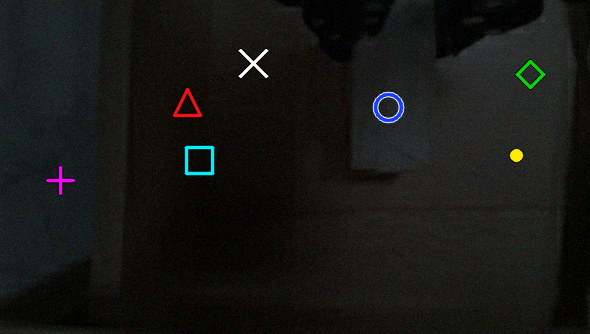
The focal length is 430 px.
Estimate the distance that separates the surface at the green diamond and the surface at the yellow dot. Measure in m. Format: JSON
{"answer_m": 0.036}

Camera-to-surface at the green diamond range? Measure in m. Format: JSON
{"answer_m": 0.193}

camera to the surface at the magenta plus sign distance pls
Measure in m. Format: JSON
{"answer_m": 0.229}

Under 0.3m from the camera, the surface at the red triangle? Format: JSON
{"answer": true}

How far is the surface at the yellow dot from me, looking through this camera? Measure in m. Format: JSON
{"answer_m": 0.194}

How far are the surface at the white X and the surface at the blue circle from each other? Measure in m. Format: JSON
{"answer_m": 0.068}

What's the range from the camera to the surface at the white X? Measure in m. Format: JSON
{"answer_m": 0.194}

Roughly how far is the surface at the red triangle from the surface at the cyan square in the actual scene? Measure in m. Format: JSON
{"answer_m": 0.032}

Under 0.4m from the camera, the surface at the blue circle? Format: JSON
{"answer": true}

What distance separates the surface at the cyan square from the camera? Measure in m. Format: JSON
{"answer_m": 0.186}

